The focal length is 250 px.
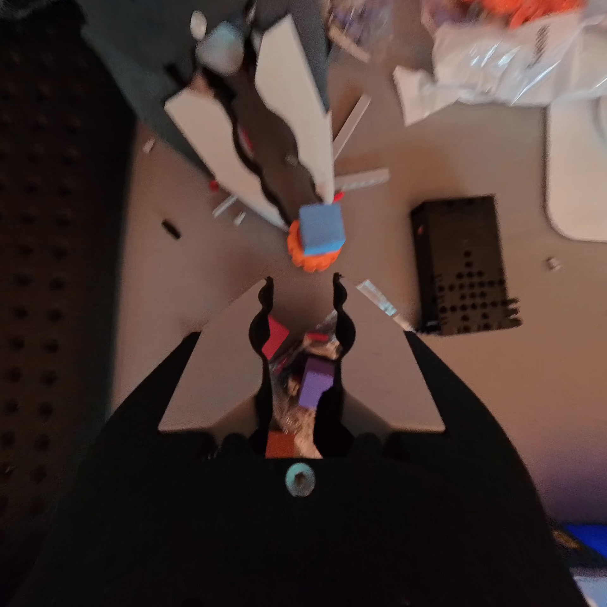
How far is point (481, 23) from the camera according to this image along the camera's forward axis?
209mm

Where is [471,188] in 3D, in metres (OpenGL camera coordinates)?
(0.146, 0.099, -0.221)

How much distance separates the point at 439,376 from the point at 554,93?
0.286 m

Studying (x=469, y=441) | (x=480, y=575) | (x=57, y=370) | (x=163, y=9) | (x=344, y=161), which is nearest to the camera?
(x=480, y=575)

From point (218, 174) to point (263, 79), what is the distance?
0.053 metres

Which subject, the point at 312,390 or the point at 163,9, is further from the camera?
the point at 312,390

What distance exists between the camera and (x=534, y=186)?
0.738 feet

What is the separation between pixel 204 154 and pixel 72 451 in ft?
0.699

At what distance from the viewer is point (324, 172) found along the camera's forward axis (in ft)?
0.525

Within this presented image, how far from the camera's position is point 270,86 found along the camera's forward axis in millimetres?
124

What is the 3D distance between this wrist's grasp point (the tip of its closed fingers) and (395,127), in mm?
170

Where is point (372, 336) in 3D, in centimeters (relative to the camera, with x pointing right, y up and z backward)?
(2.5, -1.2, -9.1)

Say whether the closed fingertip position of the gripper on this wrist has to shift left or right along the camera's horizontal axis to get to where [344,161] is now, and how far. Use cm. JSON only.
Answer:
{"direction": "right", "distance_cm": 3.4}

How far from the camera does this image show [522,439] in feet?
0.707

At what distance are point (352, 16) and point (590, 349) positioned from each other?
34.1 cm

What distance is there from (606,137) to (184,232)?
1.220ft

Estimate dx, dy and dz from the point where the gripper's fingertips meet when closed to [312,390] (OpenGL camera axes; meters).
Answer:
(0.005, -0.073, -0.017)

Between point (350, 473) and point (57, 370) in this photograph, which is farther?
point (57, 370)

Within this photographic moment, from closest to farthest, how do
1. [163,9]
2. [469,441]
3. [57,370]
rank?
[469,441]
[163,9]
[57,370]

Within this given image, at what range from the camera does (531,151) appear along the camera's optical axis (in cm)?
22.6

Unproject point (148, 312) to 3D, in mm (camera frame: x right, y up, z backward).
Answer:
(-121, -7, -199)

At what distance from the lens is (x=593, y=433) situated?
0.220 m

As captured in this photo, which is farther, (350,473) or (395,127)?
(395,127)

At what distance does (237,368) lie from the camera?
78 mm

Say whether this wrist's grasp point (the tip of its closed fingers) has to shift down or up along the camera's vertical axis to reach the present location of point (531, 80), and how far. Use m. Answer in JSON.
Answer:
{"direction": "up", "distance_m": 0.166}

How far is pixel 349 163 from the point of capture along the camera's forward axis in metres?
0.215

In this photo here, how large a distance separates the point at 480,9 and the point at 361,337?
309 millimetres
